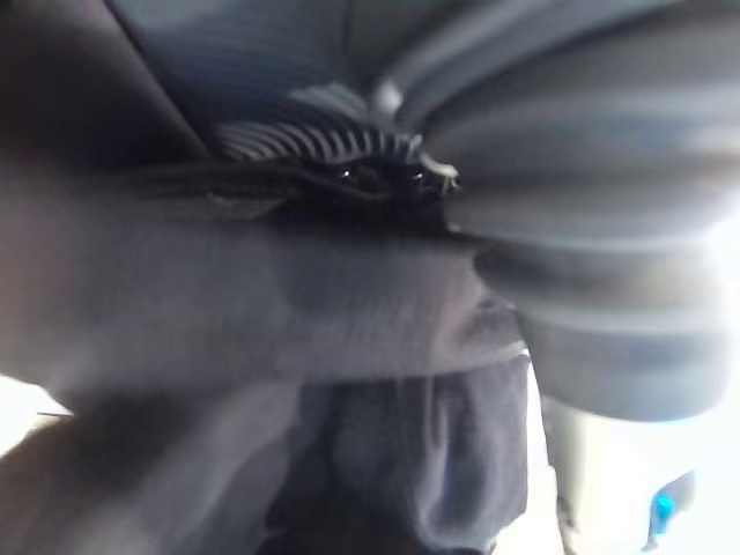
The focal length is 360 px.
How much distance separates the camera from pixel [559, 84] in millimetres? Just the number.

49

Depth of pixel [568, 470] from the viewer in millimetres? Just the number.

86

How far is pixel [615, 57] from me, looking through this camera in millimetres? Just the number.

44

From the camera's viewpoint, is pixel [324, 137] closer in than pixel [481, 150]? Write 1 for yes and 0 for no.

0

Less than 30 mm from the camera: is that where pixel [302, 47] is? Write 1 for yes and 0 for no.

0

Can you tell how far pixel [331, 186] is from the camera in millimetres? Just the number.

96

